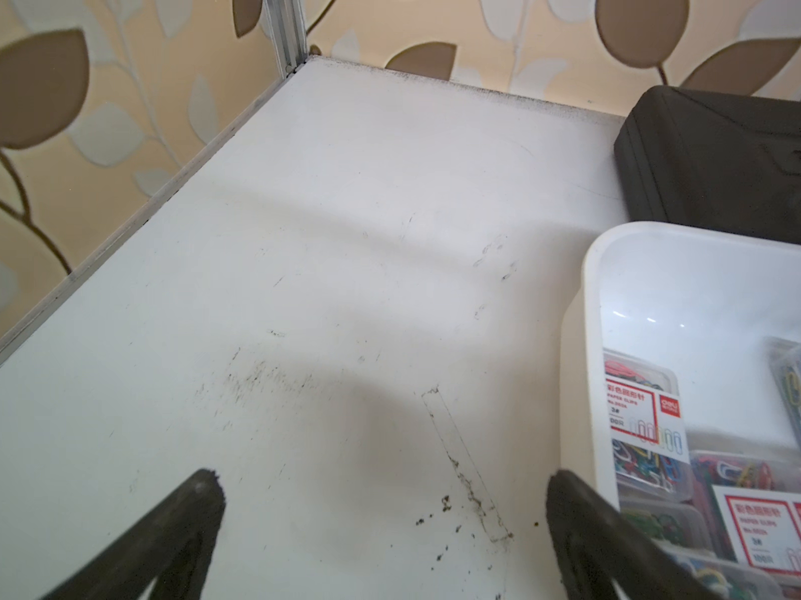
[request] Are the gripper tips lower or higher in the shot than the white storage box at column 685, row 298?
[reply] lower
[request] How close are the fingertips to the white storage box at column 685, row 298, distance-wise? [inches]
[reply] 9.5 in
